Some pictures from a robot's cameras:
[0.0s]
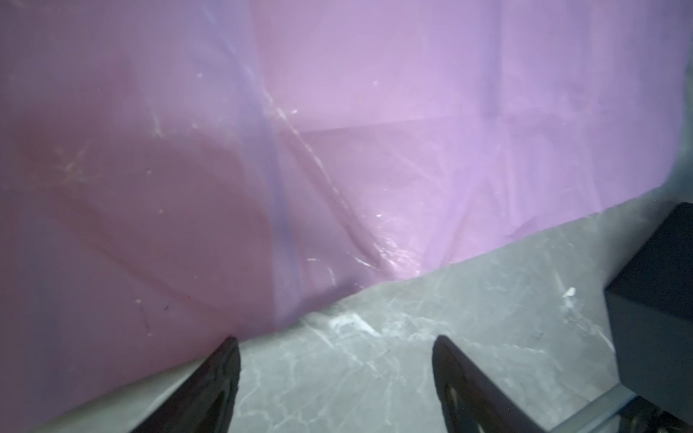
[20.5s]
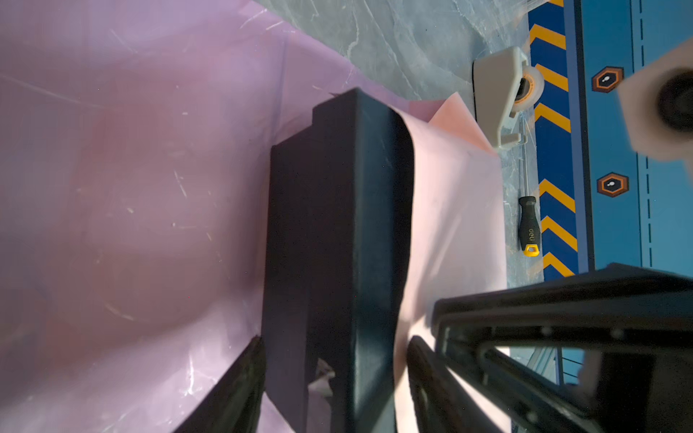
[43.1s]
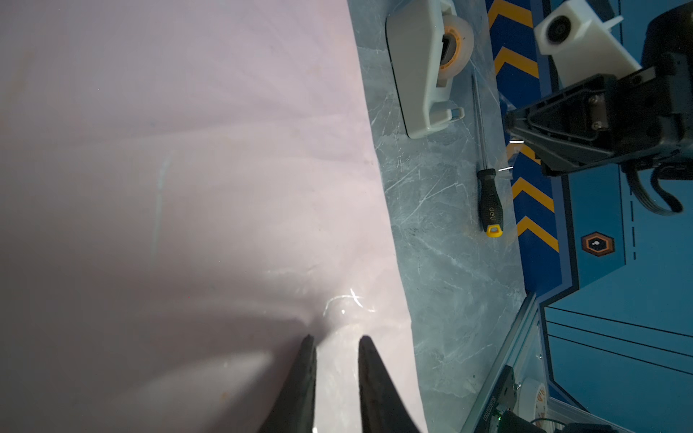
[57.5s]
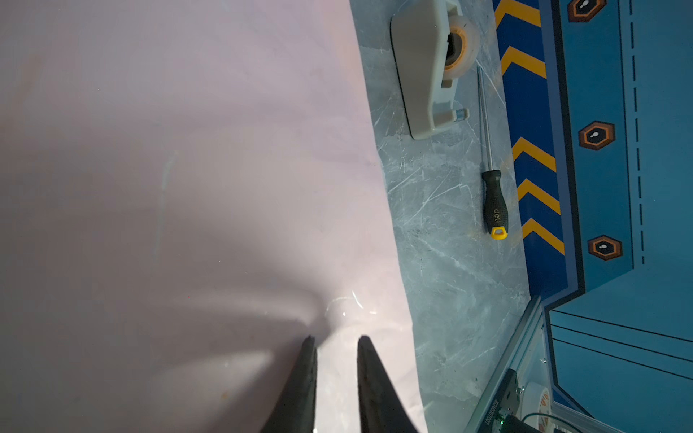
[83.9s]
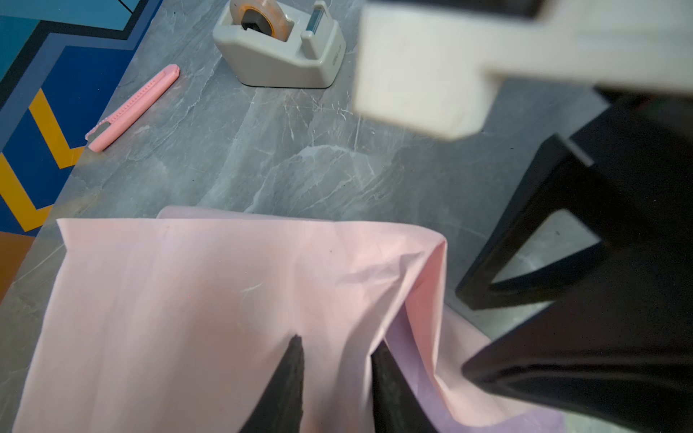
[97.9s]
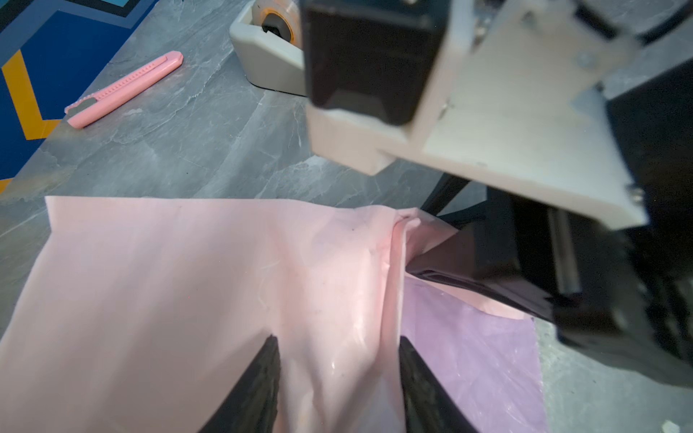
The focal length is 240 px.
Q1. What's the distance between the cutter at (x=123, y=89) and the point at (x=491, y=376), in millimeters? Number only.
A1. 430

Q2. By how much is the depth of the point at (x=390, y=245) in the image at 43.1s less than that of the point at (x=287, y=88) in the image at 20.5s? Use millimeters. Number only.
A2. 26

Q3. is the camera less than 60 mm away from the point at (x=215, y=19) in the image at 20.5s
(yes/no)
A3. No.

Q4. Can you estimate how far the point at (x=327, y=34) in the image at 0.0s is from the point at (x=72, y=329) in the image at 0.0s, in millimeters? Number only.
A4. 137

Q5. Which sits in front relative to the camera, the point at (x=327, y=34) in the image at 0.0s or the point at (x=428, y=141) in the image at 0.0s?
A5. point at (x=327, y=34) in the image at 0.0s

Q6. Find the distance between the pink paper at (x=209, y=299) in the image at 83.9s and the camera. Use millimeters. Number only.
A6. 111

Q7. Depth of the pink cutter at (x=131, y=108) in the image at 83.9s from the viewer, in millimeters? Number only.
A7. 300

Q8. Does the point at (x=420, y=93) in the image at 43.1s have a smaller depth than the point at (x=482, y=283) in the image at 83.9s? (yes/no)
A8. No.

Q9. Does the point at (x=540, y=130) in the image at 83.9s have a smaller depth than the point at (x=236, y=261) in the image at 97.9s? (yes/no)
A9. No.

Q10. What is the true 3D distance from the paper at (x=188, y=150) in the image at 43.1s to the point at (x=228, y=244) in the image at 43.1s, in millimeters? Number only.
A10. 28

